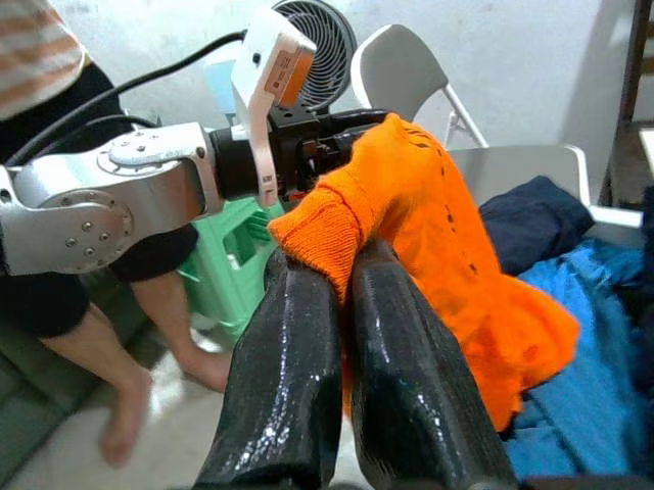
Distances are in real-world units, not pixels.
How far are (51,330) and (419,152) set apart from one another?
96.9 cm

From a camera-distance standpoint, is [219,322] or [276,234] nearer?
[276,234]

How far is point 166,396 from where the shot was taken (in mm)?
1143

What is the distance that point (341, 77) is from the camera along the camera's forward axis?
0.977 meters

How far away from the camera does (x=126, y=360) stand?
1067 mm

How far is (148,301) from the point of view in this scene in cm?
98.1

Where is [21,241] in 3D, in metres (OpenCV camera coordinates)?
(-0.174, 0.000, 0.235)

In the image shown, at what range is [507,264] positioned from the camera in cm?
41.9

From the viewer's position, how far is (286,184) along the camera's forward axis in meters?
0.293

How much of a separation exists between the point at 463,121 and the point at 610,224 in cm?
66.9

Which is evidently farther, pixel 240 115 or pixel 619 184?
pixel 619 184

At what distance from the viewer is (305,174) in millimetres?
289

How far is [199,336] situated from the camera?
1.227 metres

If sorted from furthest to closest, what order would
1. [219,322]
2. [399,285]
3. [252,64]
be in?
[219,322]
[252,64]
[399,285]

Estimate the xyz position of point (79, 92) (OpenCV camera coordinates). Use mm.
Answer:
(-425, -255, 708)

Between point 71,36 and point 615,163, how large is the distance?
109.9 centimetres

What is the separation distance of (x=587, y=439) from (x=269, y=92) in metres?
0.327

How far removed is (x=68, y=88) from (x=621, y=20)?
1.183 metres

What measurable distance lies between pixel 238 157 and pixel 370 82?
2.052 feet

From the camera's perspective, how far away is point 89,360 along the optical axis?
0.994 metres

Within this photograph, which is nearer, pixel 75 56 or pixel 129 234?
pixel 129 234

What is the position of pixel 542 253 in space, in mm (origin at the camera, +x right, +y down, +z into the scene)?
(226, 14, 433)

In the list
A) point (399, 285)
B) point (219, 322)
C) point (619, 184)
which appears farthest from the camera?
point (219, 322)
